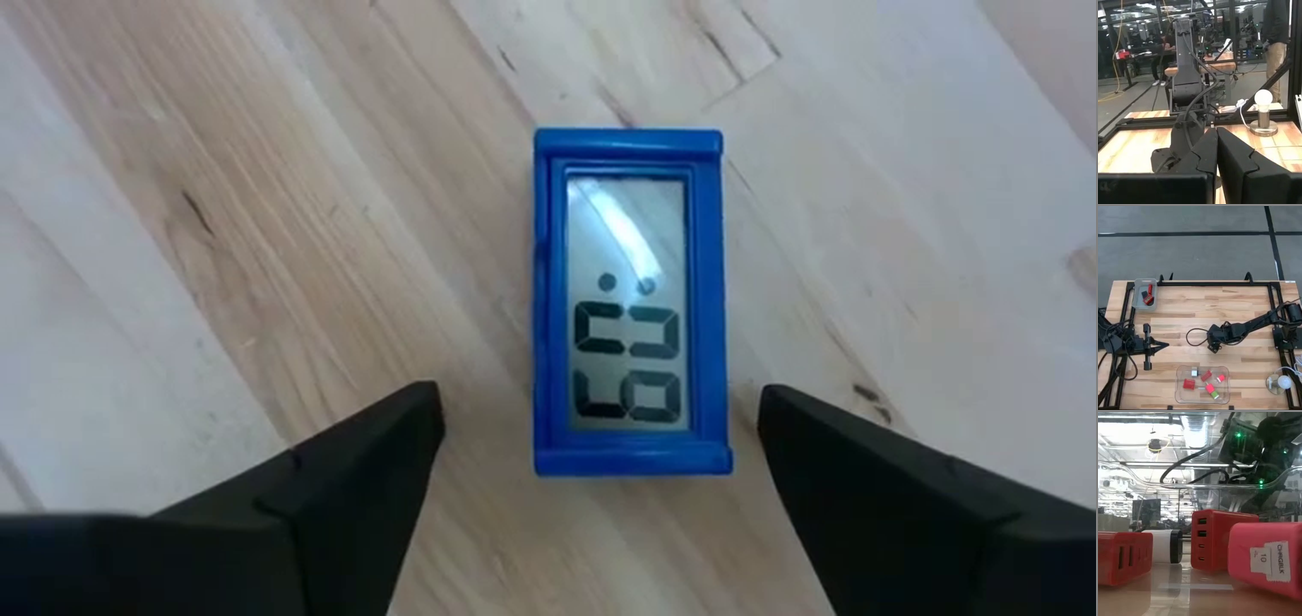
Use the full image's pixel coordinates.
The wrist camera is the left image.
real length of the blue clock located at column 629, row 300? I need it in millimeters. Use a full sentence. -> In real life, the blue clock located at column 629, row 300 is about 55 millimeters long.
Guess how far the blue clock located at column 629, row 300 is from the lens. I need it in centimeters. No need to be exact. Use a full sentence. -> Looking through the camera, the blue clock located at column 629, row 300 is about 9 centimeters away.
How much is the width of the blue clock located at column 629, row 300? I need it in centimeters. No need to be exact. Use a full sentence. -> The blue clock located at column 629, row 300 has a width of 3 centimeters.
